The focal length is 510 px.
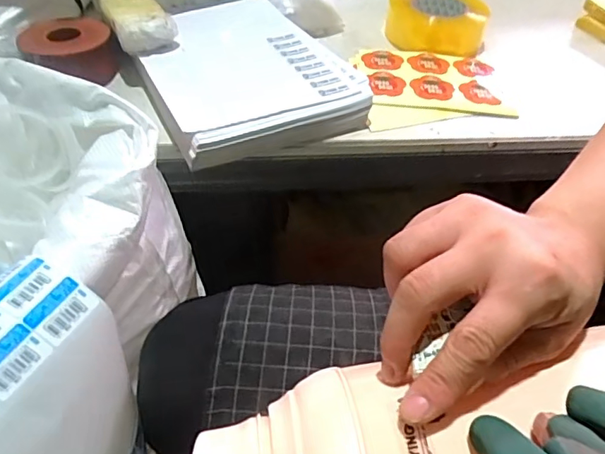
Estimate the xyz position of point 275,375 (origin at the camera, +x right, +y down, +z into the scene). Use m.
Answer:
(-0.017, 0.097, 0.339)

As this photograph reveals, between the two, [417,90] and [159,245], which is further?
[417,90]

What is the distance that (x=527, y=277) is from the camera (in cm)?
23.5

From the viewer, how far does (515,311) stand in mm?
229

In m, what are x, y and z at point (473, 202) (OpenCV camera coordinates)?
(0.095, -0.013, 0.279)

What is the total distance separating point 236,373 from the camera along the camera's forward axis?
339 millimetres

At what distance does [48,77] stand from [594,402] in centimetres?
45.2

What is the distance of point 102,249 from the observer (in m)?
0.345

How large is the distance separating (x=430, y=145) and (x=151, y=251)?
32.6cm

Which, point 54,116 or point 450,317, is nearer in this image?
point 450,317

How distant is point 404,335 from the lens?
245mm

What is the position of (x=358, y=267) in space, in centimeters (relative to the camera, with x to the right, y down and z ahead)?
(9.1, 6.5, 81.9)

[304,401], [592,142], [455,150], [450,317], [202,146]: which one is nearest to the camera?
[450,317]

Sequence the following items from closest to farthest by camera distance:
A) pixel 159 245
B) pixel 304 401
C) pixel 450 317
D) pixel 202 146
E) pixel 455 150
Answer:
pixel 450 317
pixel 304 401
pixel 159 245
pixel 202 146
pixel 455 150

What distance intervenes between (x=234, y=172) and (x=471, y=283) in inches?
14.79

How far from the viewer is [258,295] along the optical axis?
38.0cm

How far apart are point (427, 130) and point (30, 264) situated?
0.419m

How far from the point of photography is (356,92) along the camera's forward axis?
1.817ft

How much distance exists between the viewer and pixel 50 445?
0.986 feet

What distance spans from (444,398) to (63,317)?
8.65 inches

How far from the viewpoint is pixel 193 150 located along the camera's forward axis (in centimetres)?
48.7

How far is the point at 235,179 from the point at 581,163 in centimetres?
35.7
